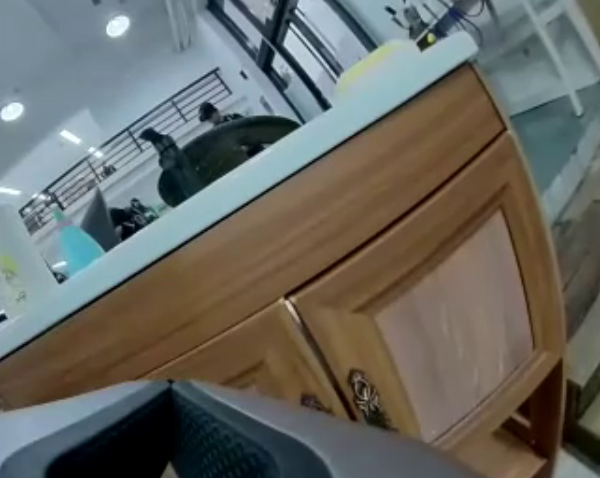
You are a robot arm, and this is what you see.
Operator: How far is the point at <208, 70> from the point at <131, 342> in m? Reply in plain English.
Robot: The distance is about 7.00 metres.
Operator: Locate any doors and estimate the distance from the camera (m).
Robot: <434, 320>, 0.26 metres
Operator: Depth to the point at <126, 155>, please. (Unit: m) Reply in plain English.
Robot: Estimated at 5.17 metres.
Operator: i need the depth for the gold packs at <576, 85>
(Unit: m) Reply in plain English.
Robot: This photo doesn't show any gold packs.
